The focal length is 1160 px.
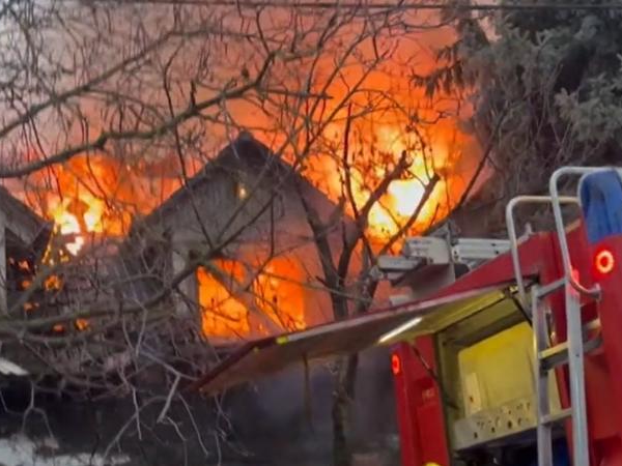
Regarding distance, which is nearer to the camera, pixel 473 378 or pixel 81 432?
pixel 473 378

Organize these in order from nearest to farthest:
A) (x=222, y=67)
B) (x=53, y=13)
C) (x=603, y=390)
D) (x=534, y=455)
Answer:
(x=603, y=390)
(x=534, y=455)
(x=53, y=13)
(x=222, y=67)

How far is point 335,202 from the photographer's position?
12.4m

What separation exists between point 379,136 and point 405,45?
2.31m

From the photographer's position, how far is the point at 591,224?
135 inches

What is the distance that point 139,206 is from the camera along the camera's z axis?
387 inches

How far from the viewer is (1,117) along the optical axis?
906cm

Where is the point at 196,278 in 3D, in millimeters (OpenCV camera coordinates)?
(-1175, 462, 11891)

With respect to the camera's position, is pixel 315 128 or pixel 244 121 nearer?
pixel 315 128

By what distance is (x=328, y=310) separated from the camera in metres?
13.0

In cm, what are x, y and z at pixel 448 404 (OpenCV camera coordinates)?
(53, 67, 454)

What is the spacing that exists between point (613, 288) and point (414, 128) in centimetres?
901

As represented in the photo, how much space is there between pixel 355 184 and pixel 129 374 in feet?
11.1

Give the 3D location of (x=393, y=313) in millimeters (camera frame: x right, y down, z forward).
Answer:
(282, 275, 3986)

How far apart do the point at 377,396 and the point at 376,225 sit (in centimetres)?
186

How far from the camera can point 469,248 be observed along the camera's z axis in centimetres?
488

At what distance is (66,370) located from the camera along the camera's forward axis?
9.62 m

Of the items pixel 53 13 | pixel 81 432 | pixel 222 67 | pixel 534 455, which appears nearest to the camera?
pixel 534 455

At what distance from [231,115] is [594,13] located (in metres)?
4.36

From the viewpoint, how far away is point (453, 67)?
45.6ft

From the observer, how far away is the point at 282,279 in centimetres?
938

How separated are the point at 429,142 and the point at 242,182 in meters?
2.77

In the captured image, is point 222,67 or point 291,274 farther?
point 291,274
